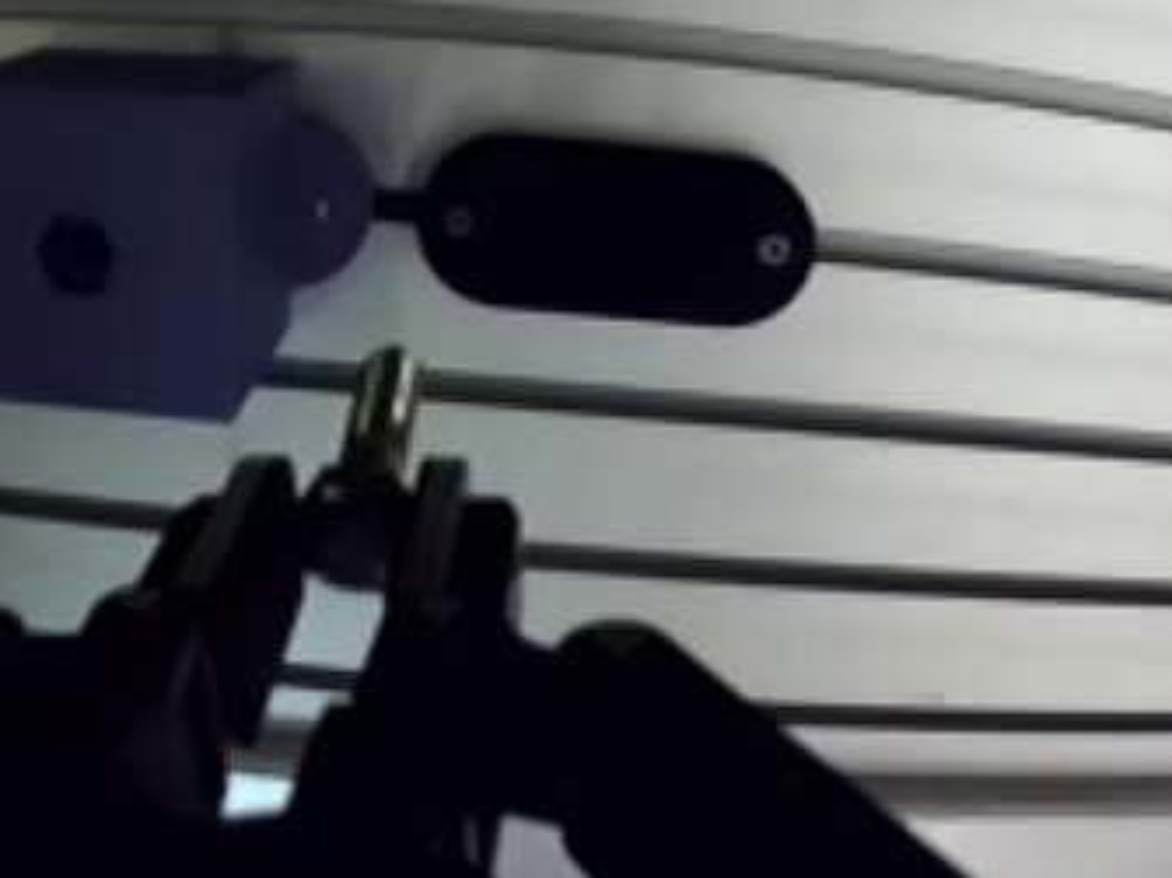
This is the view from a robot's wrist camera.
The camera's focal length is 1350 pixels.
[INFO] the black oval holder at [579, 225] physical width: 4.4 cm
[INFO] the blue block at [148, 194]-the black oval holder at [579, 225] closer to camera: The blue block
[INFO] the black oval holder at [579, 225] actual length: 10.5 cm
